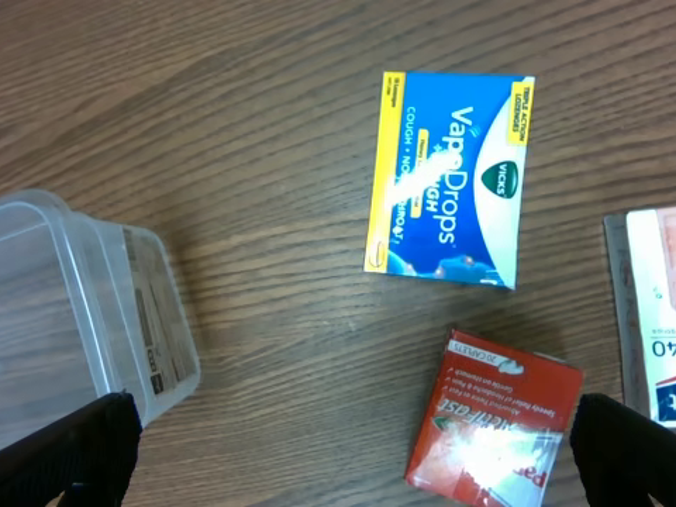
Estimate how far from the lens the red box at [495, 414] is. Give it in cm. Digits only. 23.3
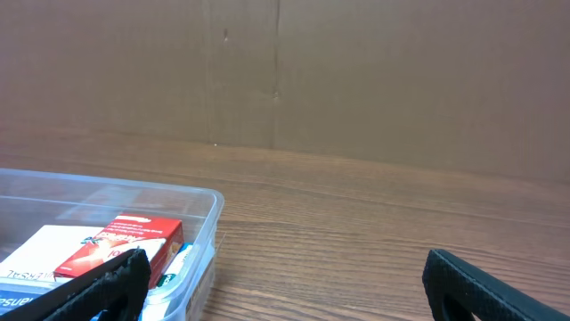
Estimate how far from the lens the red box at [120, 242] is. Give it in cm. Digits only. 26.2
